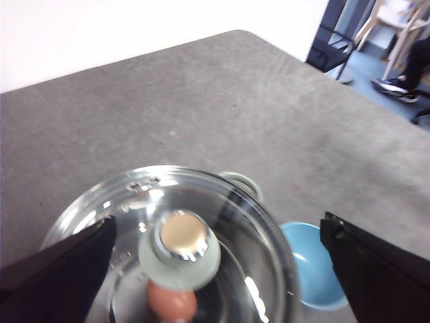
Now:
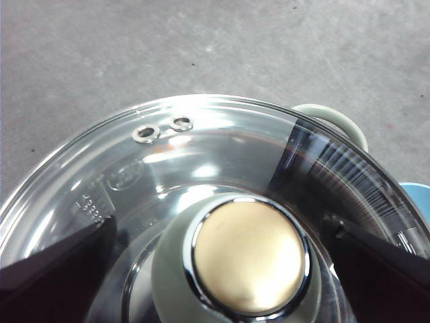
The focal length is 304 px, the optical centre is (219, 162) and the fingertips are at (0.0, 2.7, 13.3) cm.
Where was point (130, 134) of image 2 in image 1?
[125, 187]
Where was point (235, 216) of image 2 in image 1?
[178, 220]
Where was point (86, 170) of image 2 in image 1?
[99, 207]
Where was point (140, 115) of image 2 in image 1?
[130, 177]
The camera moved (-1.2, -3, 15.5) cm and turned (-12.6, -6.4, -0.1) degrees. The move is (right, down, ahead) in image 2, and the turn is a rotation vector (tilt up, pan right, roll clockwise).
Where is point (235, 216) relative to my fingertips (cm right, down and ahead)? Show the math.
Same point in image 1: (178, 220)
Lens distortion: small
With the camera's turn undone = (178, 220) rotated by (12.6, 6.4, 0.1) degrees = (213, 152)
Disparity in y = 152 - 216 = -64 px
Pixels from centre = 152 - 162 = -10 px
Depth = (focal length × move down - pixels from centre × move ahead) / disparity = (304 × (-3) - (-10) × 15.5) / (-64) = (-912 - (-155)) / (-64) = -757 / (-64) = 11.8 cm
Right of the camera = (x - centre x) × depth / focal length = (235 - 219) × 11.8 / 304 = 0.6 cm
Down from the camera = (y - centre y) × depth / focal length = (216 - 162) × 11.8 / 304 = 2.1 cm
Offset = (right, down, depth) - fingertips = (0.6, 2.1, 11.8) - (0.0, 2.7, 13.3) = (0.6, -0.6, -1.5) cm
Would closing now pinch that exact spot? maybe
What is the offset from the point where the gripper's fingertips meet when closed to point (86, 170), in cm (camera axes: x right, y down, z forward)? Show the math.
Same point in image 1: (99, 207)
Lens distortion: small
With the camera's turn undone = (99, 207) rotated by (12.6, 6.4, 0.1) degrees = (138, 139)
Disparity in x = 138 - 86 = 52 px
Pixels from centre = 138 - 219 = -81 px
Depth = (focal length × move right - pixels from centre × move ahead) / disparity = (304 × (-1.2) - (-81) × 15.5) / 52 = (-364.8 - (-1255.5)) / 52 = 890.7 / 52 = 17.1 cm
Right of the camera = (x - centre x) × depth / focal length = (86 - 219) × 17.1 / 304 = -7.5 cm
Down from the camera = (y - centre y) × depth / focal length = (170 - 162) × 17.1 / 304 = 0.5 cm
Offset = (right, down, depth) - fingertips = (-7.5, 0.5, 17.1) - (0.0, 2.7, 13.3) = (-7.5, -2.2, 3.8) cm
Would closing now pinch that exact spot? no
